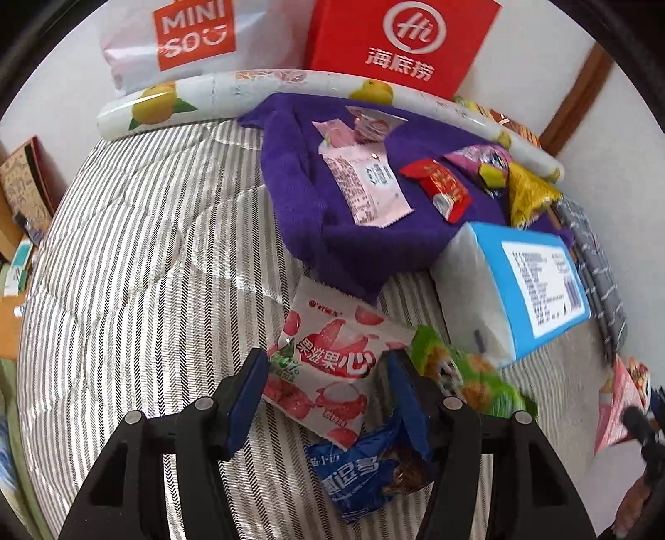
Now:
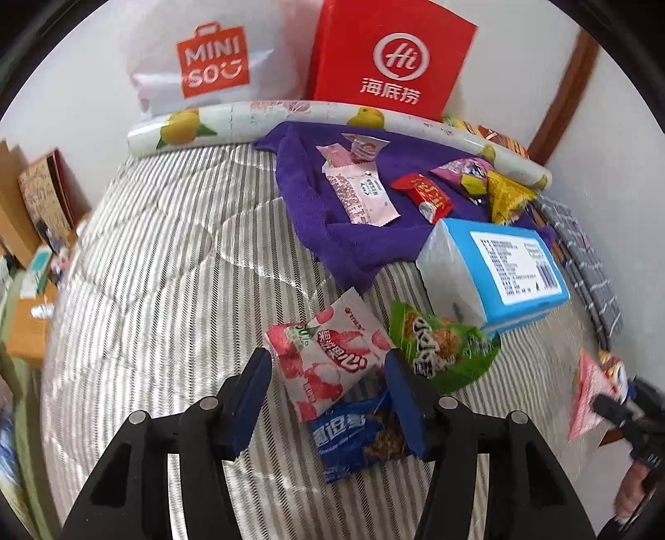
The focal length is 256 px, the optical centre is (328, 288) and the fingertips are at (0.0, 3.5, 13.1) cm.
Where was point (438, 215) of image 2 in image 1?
[456, 211]
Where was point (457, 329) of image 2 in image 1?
[490, 383]
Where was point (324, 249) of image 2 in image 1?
[319, 256]
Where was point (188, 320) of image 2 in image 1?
[153, 348]
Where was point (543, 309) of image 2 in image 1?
[566, 331]
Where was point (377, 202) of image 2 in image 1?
[386, 193]
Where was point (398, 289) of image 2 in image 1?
[409, 307]
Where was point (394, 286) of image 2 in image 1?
[405, 303]
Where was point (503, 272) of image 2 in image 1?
[535, 295]
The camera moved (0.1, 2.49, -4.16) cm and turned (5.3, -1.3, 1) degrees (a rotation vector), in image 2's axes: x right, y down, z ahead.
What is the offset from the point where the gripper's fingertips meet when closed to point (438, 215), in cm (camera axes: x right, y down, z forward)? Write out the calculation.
Same point in image 1: (456, 211)
Lens distortion: too large to triangulate
Estimated depth ≈ 24.9 cm
Right of the camera ≈ 11.9 cm
Down from the camera ≈ -7.8 cm
From the fingertips = (right, down, depth) - fingertips = (11.9, -7.8, 24.9) - (0.0, 3.5, 13.1) = (11.9, -11.3, 11.8) cm
If I closed now, would that point be between the fingertips? no
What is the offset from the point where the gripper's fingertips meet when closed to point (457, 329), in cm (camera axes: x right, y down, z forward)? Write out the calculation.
Same point in image 1: (490, 383)
Lens distortion: too large to triangulate
Estimated depth ≈ 14.1 cm
Right of the camera ≈ 7.9 cm
Down from the camera ≈ 2.5 cm
From the fingertips = (right, down, depth) - fingertips = (7.9, 2.5, 14.1) - (0.0, 3.5, 13.1) = (7.9, -1.0, 1.0) cm
If I closed now, would that point be between the fingertips? no
